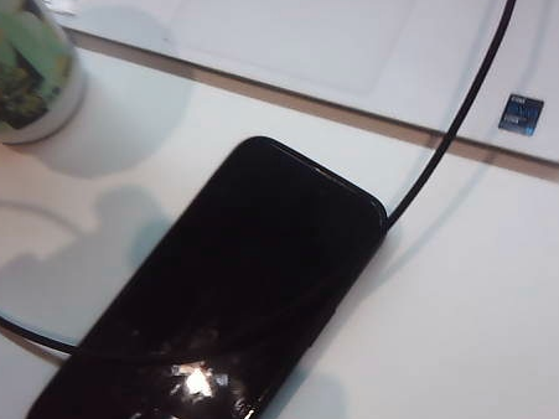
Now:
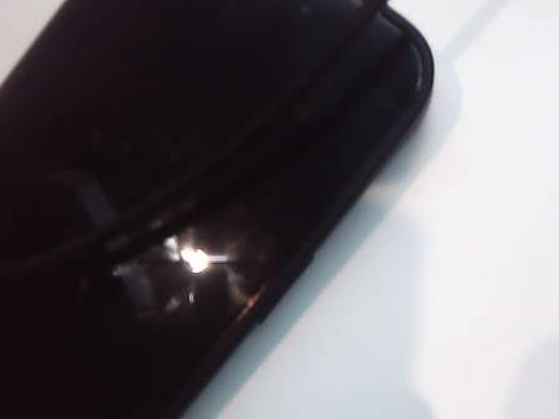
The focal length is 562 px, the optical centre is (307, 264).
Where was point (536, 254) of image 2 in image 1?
[509, 353]
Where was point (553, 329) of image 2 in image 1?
[523, 395]
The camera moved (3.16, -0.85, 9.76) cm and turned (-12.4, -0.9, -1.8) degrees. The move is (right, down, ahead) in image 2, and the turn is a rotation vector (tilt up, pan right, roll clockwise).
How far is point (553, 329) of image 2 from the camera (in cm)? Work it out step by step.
Same point in image 1: (523, 395)
Lens distortion: small
With the camera's turn undone = (523, 395) rotated by (12.4, 0.9, 1.8) degrees = (525, 278)
Parallax in y = 278 - 329 = -51 px
Pixels from centre = 278 - 264 = 14 px
Depth = (focal length × move down - pixels from centre × move ahead) / parallax = (562 × (-0.85) - 14 × 9.76) / (-51) = (-477.7 - 136.64) / (-51) = -614.34 / (-51) = 12.0 cm
